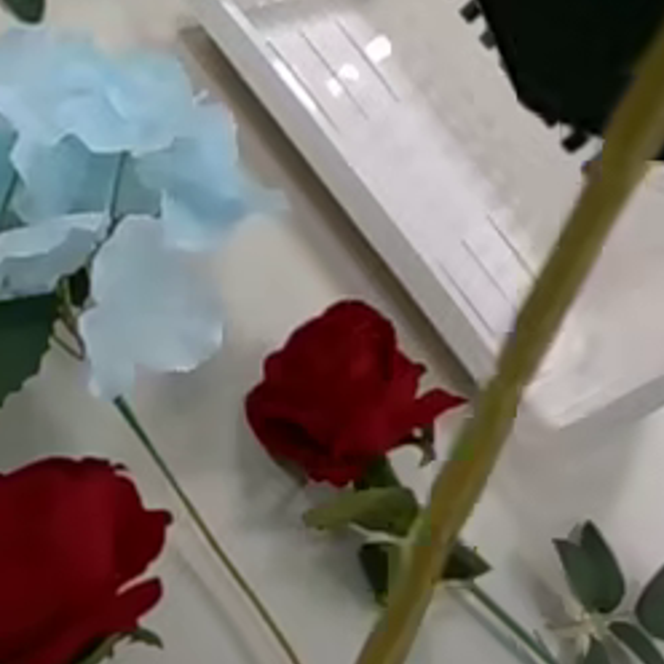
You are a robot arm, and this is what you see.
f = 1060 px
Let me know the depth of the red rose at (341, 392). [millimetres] 440mm
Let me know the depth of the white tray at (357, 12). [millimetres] 802mm
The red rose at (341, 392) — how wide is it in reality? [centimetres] 7.1cm
